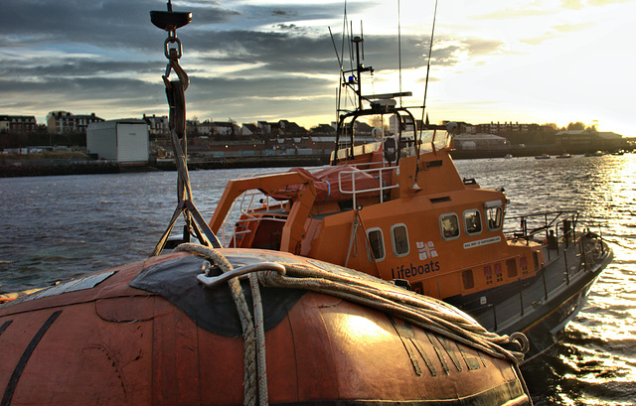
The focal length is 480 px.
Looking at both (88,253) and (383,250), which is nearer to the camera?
(383,250)

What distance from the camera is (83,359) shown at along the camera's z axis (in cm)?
265

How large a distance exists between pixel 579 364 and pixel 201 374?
11043mm

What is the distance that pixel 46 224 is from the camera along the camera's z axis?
32.4 m

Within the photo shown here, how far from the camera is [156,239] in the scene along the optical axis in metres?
25.4

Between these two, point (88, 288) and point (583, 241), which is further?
point (583, 241)

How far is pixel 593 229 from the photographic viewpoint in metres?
25.2

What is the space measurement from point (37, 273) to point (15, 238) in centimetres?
1052

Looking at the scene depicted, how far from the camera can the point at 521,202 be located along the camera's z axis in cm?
3831

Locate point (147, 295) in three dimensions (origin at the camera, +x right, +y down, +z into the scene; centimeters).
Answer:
(-105, 57, 293)

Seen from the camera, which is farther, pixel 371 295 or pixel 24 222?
pixel 24 222

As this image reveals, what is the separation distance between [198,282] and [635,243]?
23628 millimetres

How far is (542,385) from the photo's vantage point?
10.2 m

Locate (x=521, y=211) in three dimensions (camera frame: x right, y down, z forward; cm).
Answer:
(1368, 60, 3209)

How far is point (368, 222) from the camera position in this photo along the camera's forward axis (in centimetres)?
888

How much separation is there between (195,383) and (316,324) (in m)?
0.82

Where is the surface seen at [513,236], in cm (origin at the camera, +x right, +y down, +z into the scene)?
(529, 92, 1291)

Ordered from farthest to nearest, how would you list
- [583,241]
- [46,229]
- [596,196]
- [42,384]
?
[596,196], [46,229], [583,241], [42,384]

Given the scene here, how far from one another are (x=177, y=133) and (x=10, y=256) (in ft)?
73.1

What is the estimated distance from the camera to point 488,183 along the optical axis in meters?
58.2

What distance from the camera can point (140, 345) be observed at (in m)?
2.71

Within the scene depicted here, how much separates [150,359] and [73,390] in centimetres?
41

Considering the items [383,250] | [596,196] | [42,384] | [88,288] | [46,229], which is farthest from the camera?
[596,196]
